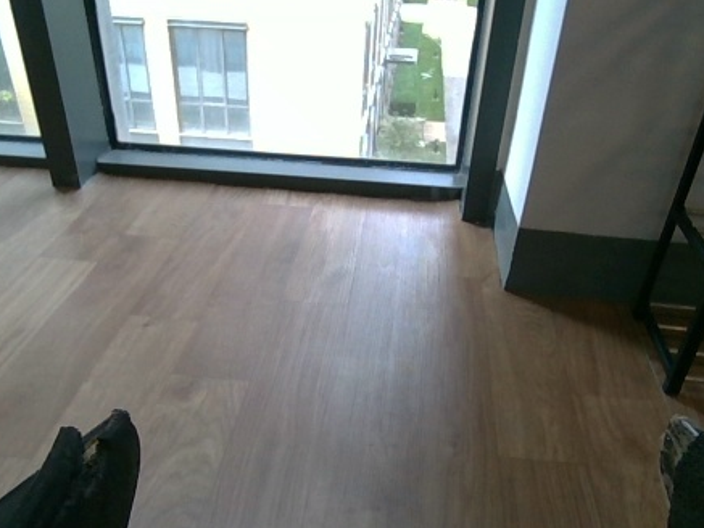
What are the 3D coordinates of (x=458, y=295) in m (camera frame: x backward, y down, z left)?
(-1.012, 0.050, -0.166)

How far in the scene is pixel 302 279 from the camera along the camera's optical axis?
1048 mm

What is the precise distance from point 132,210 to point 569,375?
2.838 feet

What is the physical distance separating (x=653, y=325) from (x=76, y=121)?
46.89 inches

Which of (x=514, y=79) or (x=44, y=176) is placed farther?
(x=44, y=176)

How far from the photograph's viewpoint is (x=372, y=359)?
2.864 feet

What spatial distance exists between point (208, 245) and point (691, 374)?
785 millimetres

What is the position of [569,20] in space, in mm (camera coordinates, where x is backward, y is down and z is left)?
(-859, -318, -283)

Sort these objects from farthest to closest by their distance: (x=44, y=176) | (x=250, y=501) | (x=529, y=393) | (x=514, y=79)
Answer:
(x=44, y=176) > (x=514, y=79) > (x=529, y=393) > (x=250, y=501)

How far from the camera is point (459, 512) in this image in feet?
2.185

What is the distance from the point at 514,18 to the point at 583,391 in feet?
2.072

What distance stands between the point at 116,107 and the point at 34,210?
397 millimetres

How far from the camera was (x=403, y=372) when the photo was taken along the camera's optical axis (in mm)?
851

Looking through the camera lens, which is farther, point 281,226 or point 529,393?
point 281,226

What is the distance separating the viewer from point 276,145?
154.4cm

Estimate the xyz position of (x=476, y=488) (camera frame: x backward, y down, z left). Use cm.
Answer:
(-69.2, 24.6, -13.5)

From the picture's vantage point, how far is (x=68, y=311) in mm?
958

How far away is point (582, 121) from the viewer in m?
0.933

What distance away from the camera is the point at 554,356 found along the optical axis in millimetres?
886

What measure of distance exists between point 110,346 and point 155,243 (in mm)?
300

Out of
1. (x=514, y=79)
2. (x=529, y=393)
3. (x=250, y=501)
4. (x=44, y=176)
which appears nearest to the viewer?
(x=250, y=501)

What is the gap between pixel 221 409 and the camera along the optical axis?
78.7 cm

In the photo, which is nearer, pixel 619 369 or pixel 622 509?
pixel 622 509
